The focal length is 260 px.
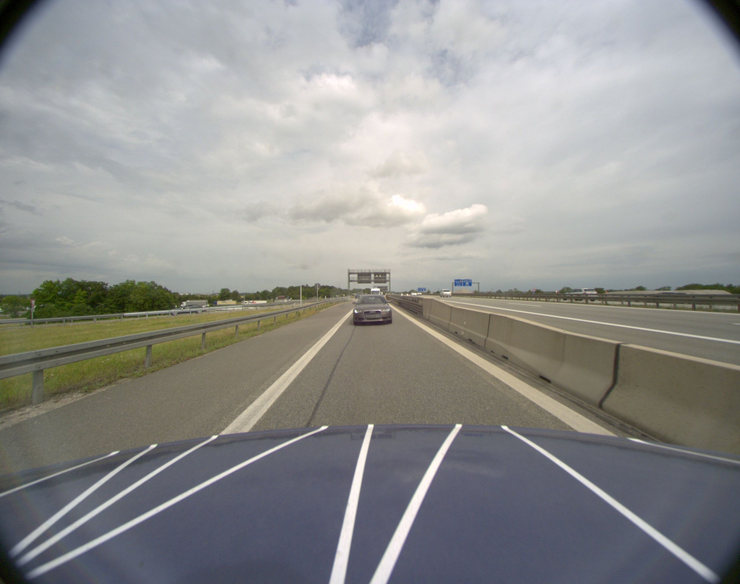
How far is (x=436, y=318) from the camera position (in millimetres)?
12420

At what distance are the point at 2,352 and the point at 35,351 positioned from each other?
61.8 inches

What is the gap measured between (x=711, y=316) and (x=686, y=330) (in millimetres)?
6803

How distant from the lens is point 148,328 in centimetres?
1674

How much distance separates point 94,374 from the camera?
19.0 feet

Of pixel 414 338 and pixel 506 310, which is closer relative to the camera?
pixel 414 338

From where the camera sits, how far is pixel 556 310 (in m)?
18.6

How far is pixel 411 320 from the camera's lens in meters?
14.7

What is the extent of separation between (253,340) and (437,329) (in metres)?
7.50

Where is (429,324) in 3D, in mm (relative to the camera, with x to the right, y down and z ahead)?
(2834, 1442, 12592)

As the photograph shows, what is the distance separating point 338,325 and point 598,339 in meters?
10.3

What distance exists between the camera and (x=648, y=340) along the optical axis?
7669 millimetres

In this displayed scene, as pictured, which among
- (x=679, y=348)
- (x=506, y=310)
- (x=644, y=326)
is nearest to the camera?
(x=679, y=348)

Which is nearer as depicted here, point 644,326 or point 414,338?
point 414,338

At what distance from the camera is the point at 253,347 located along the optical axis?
8.56m

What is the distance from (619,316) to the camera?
13.7m

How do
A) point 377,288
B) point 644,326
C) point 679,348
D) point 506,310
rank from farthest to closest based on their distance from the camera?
point 377,288 > point 506,310 > point 644,326 > point 679,348

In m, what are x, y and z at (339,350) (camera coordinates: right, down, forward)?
(-0.93, 1.63, 7.67)

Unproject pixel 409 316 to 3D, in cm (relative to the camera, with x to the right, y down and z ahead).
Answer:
(252, 140, 1724)

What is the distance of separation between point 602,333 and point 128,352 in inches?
533

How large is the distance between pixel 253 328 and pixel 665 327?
695 inches

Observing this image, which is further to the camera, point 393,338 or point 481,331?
point 393,338

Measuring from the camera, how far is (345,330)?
11.8 meters
